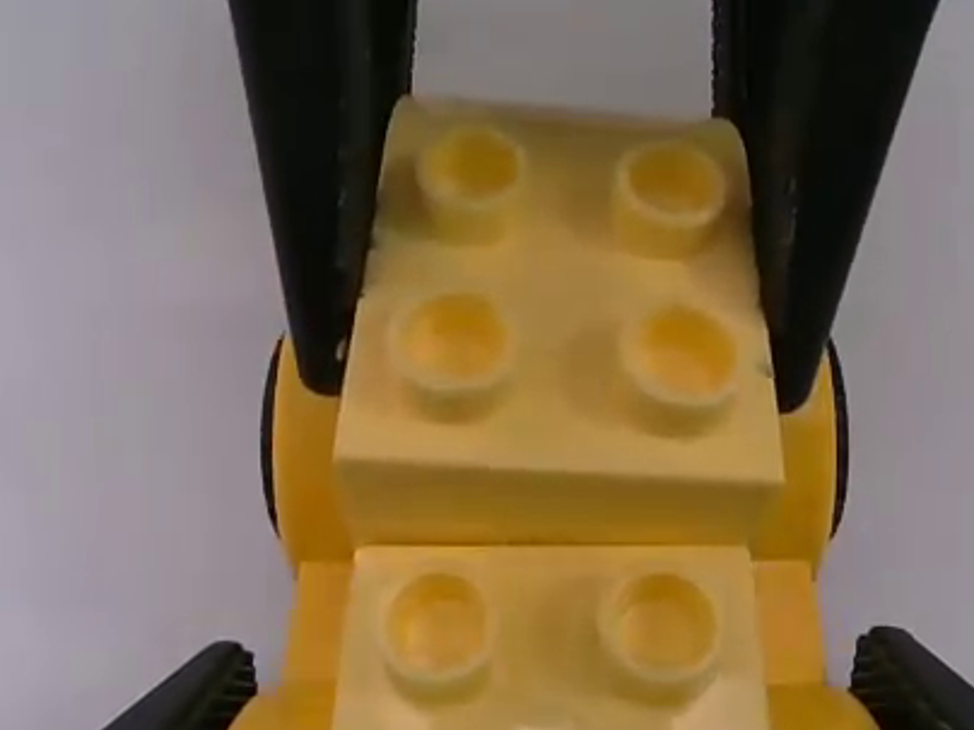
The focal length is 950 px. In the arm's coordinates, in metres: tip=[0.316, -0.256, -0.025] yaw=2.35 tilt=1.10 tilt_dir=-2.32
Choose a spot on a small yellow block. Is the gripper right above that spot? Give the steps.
Small yellow block: at (553, 726)
Spot straight below the gripper: (553, 690)
Offset right in the image ≈ 0.001 m
Offset up in the image ≈ -0.010 m
Image right, in the arm's axes = (cos(yaw), sin(yaw)) = (cos(2.35), sin(2.35)) = (-0.703, 0.711)
Image up, in the arm's axes = (-sin(yaw), cos(yaw)) = (-0.711, -0.703)
Move = offset right * image right + offset up * image up = 0.001 * (-0.703, 0.711) + (-0.010) * (-0.711, -0.703) = (0.006, 0.008) m
Goal = tip + move = (0.316, -0.256) + (0.006, 0.008) = (0.322, -0.248) m
Length of the move = sqrt(0.006^2 + 0.008^2) = 0.010 m
Lined up (within 0.02 m)? 0.010 < 0.02, so yes
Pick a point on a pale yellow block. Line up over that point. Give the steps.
Pale yellow block: at (558, 374)
Spot straight below the gripper: (553, 690)
Offset right in the image ≈ 0.003 m
Offset up in the image ≈ 0.015 m
Image right, in the arm's axes = (cos(yaw), sin(yaw)) = (cos(2.35), sin(2.35)) = (-0.703, 0.711)
Image up, in the arm's axes = (-sin(yaw), cos(yaw)) = (-0.711, -0.703)
Move = offset right * image right + offset up * image up = 0.003 * (-0.703, 0.711) + 0.015 * (-0.711, -0.703) = (-0.013, -0.008) m
Goal = tip + move = (0.316, -0.256) + (-0.013, -0.008) = (0.303, -0.264) m
Length of the move = sqrt((-0.013)^2 + (-0.008)^2) = 0.015 m
Already lined up (within 0.02 m)? 0.015 < 0.02, so yes
